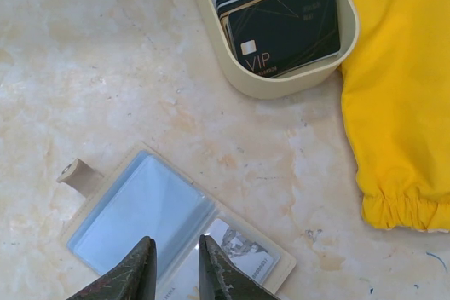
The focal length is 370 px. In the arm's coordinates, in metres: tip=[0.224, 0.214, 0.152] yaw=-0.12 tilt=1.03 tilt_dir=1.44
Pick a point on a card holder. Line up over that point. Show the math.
Card holder: pixel (166, 210)
Going straight down, the gripper lands at: (176, 250)
Offset right in the picture ≈ -0.008 m
Offset up in the picture ≈ 0.030 m
Picture right, in the arm's axes = (cos(yaw), sin(yaw)) = (cos(-0.12), sin(-0.12)) = (0.993, -0.120)
Picture up, in the arm's axes = (-sin(yaw), cos(yaw)) = (0.120, 0.993)
Move = offset right * picture right + offset up * picture up = -0.008 * (0.993, -0.120) + 0.030 * (0.120, 0.993) = (-0.004, 0.031) m
Goal = tip + move = (0.224, 0.214) + (-0.004, 0.031) = (0.220, 0.245) m
Length of the move = sqrt((-0.004)^2 + 0.031^2) = 0.031 m
Lined up before the move (within 0.02 m)? 0.031 >= 0.02, so no
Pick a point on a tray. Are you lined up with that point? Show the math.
Tray: pixel (269, 83)
Going straight down, the gripper lands at: (176, 250)
Offset right in the picture ≈ 0.065 m
Offset up in the picture ≈ 0.120 m
Picture right, in the arm's axes = (cos(yaw), sin(yaw)) = (cos(-0.12), sin(-0.12)) = (0.993, -0.120)
Picture up, in the arm's axes = (-sin(yaw), cos(yaw)) = (0.120, 0.993)
Move = offset right * picture right + offset up * picture up = 0.065 * (0.993, -0.120) + 0.120 * (0.120, 0.993) = (0.079, 0.111) m
Goal = tip + move = (0.224, 0.214) + (0.079, 0.111) = (0.303, 0.325) m
Length of the move = sqrt(0.079^2 + 0.111^2) = 0.136 m
Lined up (within 0.02 m)? 0.136 >= 0.02, so no
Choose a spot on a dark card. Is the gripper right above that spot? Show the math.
Dark card: pixel (280, 25)
Going straight down, the gripper lands at: (176, 250)
Offset right in the picture ≈ 0.077 m
Offset up in the picture ≈ 0.167 m
Picture right, in the arm's axes = (cos(yaw), sin(yaw)) = (cos(-0.12), sin(-0.12)) = (0.993, -0.120)
Picture up, in the arm's axes = (-sin(yaw), cos(yaw)) = (0.120, 0.993)
Move = offset right * picture right + offset up * picture up = 0.077 * (0.993, -0.120) + 0.167 * (0.120, 0.993) = (0.097, 0.157) m
Goal = tip + move = (0.224, 0.214) + (0.097, 0.157) = (0.321, 0.371) m
Length of the move = sqrt(0.097^2 + 0.157^2) = 0.185 m
Lined up (within 0.02 m)? 0.185 >= 0.02, so no
